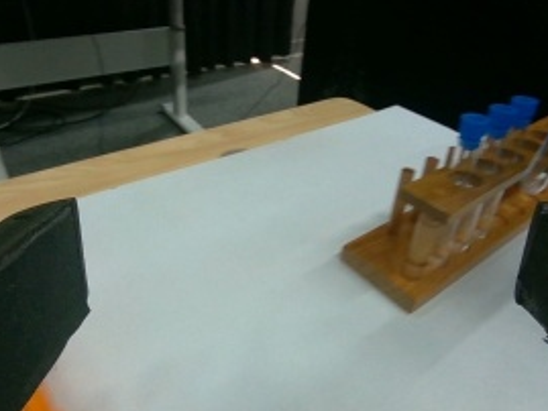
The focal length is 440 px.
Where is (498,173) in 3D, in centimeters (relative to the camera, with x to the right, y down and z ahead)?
(15.3, -2.2, 30.7)

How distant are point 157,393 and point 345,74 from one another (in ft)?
4.603

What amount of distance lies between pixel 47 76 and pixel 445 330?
1632 millimetres

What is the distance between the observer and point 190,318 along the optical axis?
0.285 m

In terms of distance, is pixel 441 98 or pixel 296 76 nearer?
pixel 441 98

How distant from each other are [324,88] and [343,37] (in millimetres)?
190

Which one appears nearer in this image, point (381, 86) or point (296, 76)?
point (381, 86)

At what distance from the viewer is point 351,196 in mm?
418

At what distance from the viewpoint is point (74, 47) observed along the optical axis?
1530 millimetres

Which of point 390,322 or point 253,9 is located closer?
point 390,322

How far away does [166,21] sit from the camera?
2090 millimetres

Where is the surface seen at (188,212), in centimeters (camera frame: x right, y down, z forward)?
(-7.4, 0.6, 37.7)

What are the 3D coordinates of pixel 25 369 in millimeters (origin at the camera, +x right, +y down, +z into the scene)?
(-38, 25, 67)

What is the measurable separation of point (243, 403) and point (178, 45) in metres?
1.656

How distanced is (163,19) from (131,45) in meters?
0.516

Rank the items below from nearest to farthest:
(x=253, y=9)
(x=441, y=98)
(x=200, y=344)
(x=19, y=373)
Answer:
(x=19, y=373) < (x=200, y=344) < (x=441, y=98) < (x=253, y=9)

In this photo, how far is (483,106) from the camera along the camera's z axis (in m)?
1.093

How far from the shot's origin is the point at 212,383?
0.820ft

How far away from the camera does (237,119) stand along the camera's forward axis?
6.443 feet

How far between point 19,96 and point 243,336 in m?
2.035

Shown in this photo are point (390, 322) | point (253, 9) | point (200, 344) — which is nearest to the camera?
point (200, 344)

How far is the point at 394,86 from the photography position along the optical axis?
133.6 cm

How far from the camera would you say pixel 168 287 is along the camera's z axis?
305 millimetres
